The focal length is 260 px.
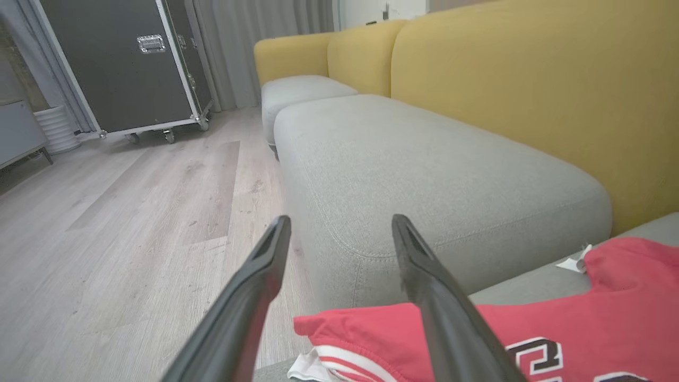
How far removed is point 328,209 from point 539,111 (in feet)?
1.880

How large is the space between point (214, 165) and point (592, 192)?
163.3 cm

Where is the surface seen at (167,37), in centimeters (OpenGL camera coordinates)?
(-114.1, 109.5, -165.8)

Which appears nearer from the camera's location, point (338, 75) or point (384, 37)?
point (384, 37)

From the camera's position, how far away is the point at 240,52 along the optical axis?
269.2cm

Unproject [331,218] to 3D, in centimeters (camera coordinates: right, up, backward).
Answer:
(-1.4, -2.6, -44.0)

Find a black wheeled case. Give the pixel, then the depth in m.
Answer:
[122,63], 1.643 m

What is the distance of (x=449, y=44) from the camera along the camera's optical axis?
0.861m

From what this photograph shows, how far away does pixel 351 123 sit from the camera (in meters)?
0.793

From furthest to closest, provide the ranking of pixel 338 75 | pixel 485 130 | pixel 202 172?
pixel 338 75 → pixel 202 172 → pixel 485 130

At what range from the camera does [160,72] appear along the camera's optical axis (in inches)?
68.39

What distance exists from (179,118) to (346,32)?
1.370m

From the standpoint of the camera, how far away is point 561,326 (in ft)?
0.700

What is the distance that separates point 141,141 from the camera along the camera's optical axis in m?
2.100

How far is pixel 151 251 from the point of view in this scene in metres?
0.909

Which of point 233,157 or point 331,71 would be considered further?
point 331,71

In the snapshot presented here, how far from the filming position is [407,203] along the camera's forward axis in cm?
42.0

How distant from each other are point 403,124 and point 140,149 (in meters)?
2.053
